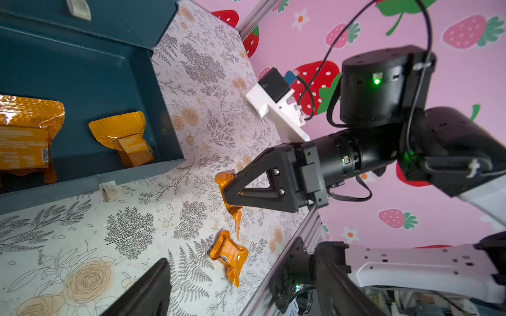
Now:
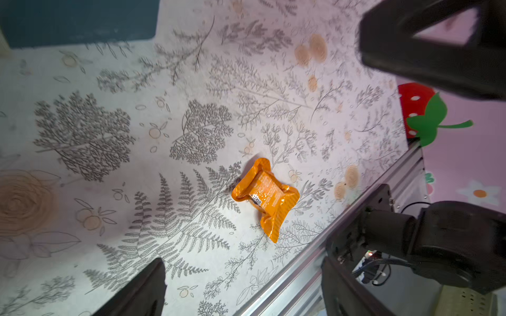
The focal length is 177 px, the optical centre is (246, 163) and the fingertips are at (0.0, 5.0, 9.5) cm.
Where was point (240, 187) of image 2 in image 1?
[214, 251]
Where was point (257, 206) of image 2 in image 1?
[224, 262]
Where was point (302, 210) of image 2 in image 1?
[251, 262]
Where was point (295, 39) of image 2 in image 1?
[235, 159]
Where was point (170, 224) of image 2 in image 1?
[173, 283]
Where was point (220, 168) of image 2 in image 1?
[201, 240]
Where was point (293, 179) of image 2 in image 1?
[243, 242]
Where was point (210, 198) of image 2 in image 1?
[196, 261]
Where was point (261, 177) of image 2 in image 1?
[226, 242]
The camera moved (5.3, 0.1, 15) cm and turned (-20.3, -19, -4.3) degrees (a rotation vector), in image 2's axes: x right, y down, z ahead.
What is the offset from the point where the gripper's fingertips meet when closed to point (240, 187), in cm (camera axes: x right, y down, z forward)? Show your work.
In image 1: (214, 251)
Lens distortion: small
With the camera's turn undone = (214, 251) rotated by (20.3, 19, 4.3) degrees = (270, 181)
Shift in x = 270 - 240 = 30 px
Pixels from centre = 270 - 246 = 24 px
Depth = (focal length * move right - pixels from centre * move ahead) / shift = (177 * 5.3 - 24 * 15) / 30 = (938.1 - 360) / 30 = 578.1 / 30 = 19.3 cm
Right of the camera ~ -0.6 cm
Down from the camera ~ 2.4 cm
Offset = (right, down, depth) - fingertips = (-0.6, 2.4, 19.3) - (0.0, 5.0, 9.5) = (-0.6, -2.6, 9.8) cm
If I closed now, would that point be between the fingertips? no
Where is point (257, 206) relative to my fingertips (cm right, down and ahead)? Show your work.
In image 1: (224, 262)
Lens distortion: small
With the camera's turn undone = (224, 262) rotated by (20.3, 19, 4.3) degrees = (279, 191)
Shift in x = 279 - 257 = 22 px
Pixels from centre = 279 - 246 = 33 px
Depth = (focal length * move right - pixels from centre * move ahead) / shift = (177 * 5.3 - 33 * 15) / 22 = (938.1 - 495) / 22 = 443.1 / 22 = 20.1 cm
Right of the camera ~ 1.2 cm
Down from the camera ~ 4.5 cm
Offset = (right, down, depth) - fingertips = (1.2, 4.5, 20.1) - (0.0, 5.0, 9.5) = (1.2, -0.5, 10.6) cm
If I closed now, would that point be between the fingertips? no
